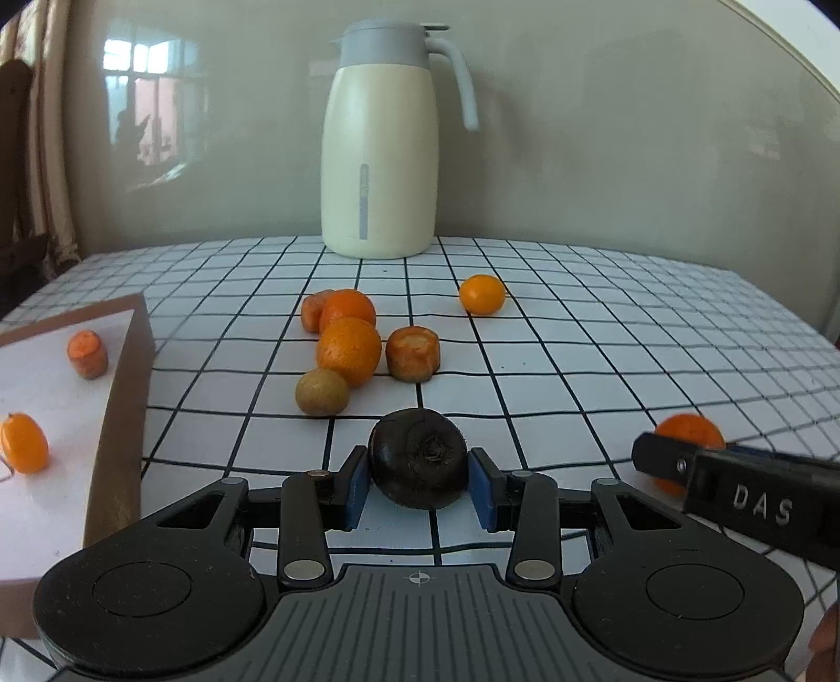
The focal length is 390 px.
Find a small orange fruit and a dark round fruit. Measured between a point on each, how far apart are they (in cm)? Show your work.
Small orange fruit: pixel (345, 301), depth ≈ 24.0 cm
Dark round fruit: pixel (415, 448), depth ≈ 13.6 cm
Offset across the image ≈ 8.1 cm
Depth offset = 24.0 - 13.6 = 10.4 cm
Total distance = √(offset across the image² + depth offset²) = √(8.1² + 10.4²) = 13.2 cm
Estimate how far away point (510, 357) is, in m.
0.261
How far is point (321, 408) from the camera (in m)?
0.192
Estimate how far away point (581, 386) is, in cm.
23.5
